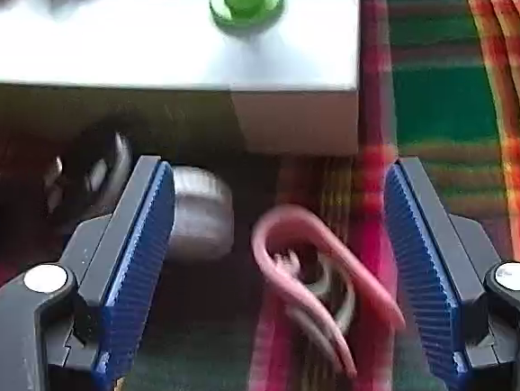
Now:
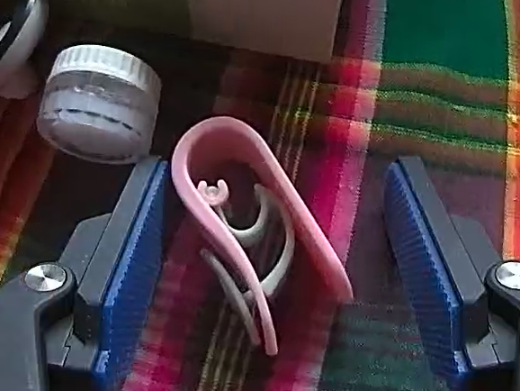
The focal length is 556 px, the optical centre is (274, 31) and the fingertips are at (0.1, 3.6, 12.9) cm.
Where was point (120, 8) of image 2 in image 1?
[184, 137]
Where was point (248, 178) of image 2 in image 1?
[311, 249]
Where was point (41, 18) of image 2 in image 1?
[128, 158]
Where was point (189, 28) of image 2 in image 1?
[244, 144]
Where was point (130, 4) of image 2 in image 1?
[192, 134]
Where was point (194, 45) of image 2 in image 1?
[251, 157]
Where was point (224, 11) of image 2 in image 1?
[270, 130]
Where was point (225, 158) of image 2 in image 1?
[292, 238]
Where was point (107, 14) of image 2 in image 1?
[174, 142]
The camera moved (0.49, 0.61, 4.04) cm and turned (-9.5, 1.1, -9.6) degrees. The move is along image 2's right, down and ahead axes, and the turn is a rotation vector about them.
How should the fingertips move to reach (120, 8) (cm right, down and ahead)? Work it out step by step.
In image 1: (184, 137)
Lens distortion: small
Without the rotation = (184, 137) rotated by (9.5, -1.1, 9.6) degrees = (166, 27)
Parallax in x = 166 - 120 = 46 px
Pixels from centre = 166 - 274 = -108 px
Depth = (focal length · move right - pixels from centre · move ahead) / parallax = (556 · 0.49 - (-108) · 4.04) / 46 = (272.44 - (-436.32)) / 46 = 708.76 / 46 = 15.4 cm
Right of the camera = (x - centre x) · depth / focal length = (120 - 274) · 15.4 / 556 = -4.3 cm
Down from the camera = (y - centre y) · depth / focal length = (8 - 31) · 15.4 / 556 = -0.6 cm
Offset = (right, down, depth) - fingertips = (-4.3, -0.6, 15.4) - (0.1, 3.6, 12.9) = (-4.4, -4.2, 2.5) cm
Is that point where the fingertips would close? no
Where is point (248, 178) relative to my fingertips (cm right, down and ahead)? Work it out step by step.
In image 1: (311, 249)
Lens distortion: too large to triangulate
Depth ≈ 11.9 cm
Right of the camera = (x - centre x) · depth / focal length = (248 - 274) · 11.9 / 556 = -0.6 cm
Down from the camera = (y - centre y) · depth / focal length = (178 - 31) · 11.9 / 556 = 3.1 cm
Offset = (right, down, depth) - fingertips = (-0.6, 3.1, 11.9) - (0.1, 3.6, 12.9) = (-0.7, -0.5, -1.0) cm
Is that point where the fingertips would close? yes
